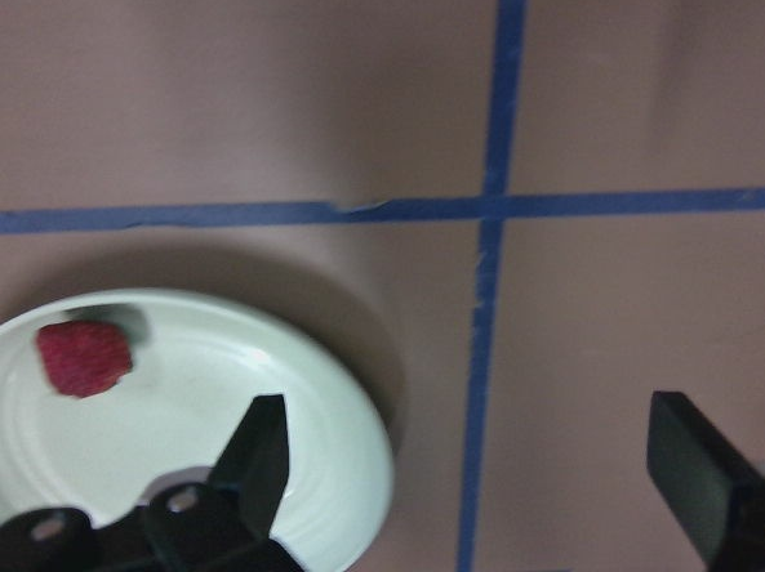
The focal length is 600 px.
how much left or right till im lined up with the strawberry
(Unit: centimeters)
Left 15 centimetres.
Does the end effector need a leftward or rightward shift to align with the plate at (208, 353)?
Left.
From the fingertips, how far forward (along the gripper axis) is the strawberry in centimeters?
7 centimetres.
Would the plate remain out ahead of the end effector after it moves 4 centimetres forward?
Yes.
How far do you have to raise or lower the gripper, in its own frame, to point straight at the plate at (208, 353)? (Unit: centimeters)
Down 2 centimetres.
